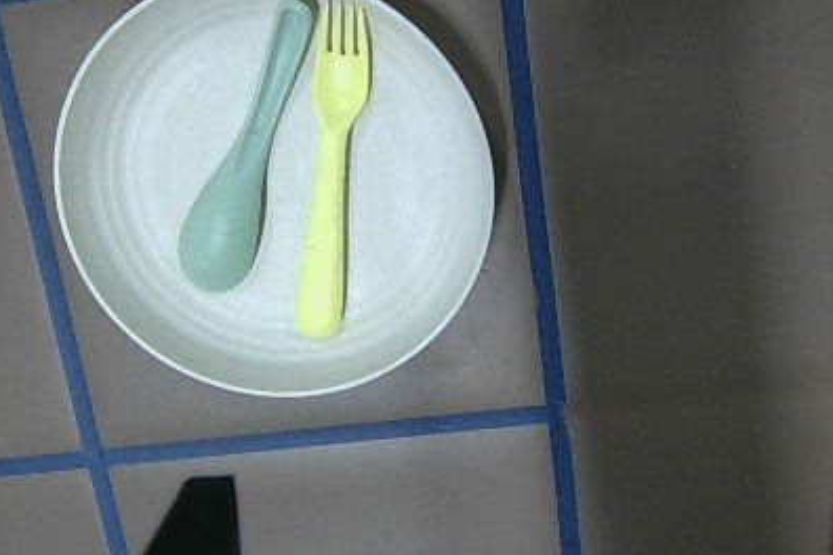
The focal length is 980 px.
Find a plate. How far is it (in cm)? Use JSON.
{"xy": [160, 91], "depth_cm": 46.6}
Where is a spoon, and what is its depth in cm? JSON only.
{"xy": [221, 232], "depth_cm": 46.8}
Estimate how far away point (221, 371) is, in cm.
50.0
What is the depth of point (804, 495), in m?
0.513
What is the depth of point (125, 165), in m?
0.475
